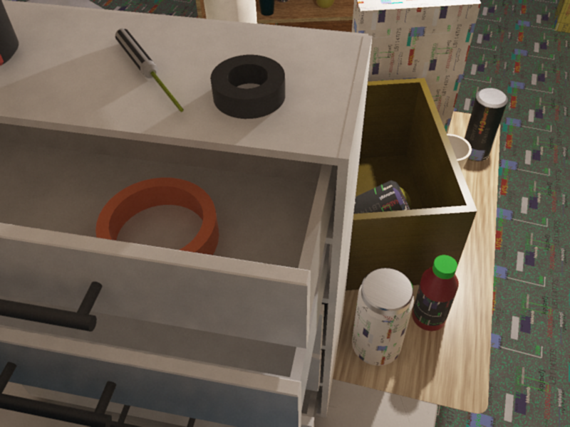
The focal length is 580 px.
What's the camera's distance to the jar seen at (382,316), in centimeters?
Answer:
72.4
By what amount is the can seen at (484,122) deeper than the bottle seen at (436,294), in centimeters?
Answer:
22.7
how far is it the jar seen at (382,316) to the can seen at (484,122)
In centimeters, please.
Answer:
46.7
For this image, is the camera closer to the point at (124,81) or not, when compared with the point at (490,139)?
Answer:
yes
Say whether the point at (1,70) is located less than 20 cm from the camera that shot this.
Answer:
no
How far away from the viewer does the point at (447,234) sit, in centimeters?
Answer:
81.7
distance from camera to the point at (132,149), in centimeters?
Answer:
54.4
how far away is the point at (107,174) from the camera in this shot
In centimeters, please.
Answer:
54.0
